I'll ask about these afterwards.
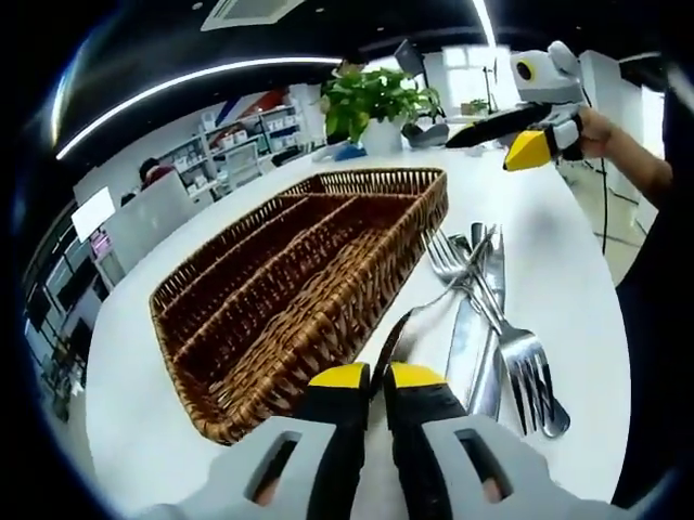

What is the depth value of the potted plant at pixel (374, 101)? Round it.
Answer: 53 cm or so.
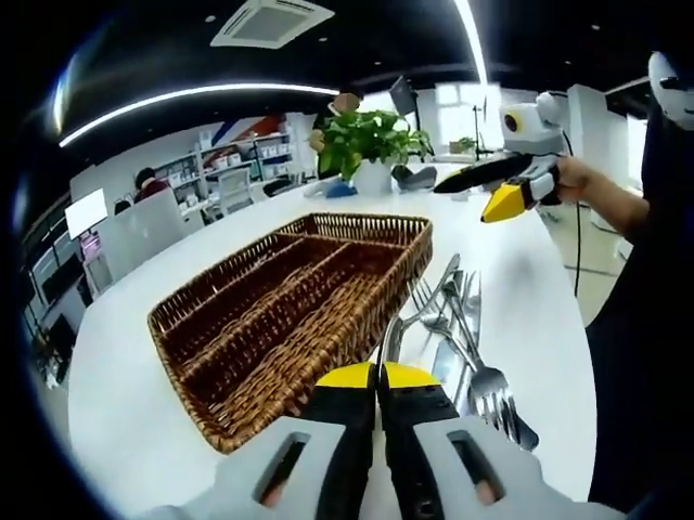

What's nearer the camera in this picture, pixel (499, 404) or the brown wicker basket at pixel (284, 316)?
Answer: Pixel (499, 404) is in front.
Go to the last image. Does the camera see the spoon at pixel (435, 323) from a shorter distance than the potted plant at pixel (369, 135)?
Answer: yes
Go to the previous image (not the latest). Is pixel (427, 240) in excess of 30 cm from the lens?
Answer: no
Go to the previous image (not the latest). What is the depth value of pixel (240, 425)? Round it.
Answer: I'd say 7 cm.
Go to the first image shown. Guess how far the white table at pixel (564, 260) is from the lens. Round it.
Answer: That's 17 cm.
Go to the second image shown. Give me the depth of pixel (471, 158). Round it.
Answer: It's about 273 cm away.
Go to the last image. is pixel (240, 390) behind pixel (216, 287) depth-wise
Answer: no
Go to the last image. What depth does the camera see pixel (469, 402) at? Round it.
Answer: It's 13 cm away.
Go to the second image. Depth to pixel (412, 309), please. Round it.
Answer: Depth: 23 cm.
